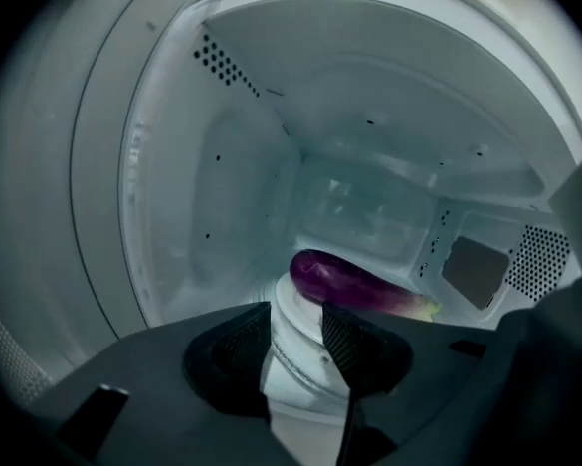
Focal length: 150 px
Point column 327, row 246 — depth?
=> 25.6 cm
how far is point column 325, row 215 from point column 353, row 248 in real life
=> 7.5 cm
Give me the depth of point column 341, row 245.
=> 25.2 cm
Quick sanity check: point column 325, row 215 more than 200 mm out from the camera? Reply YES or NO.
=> YES
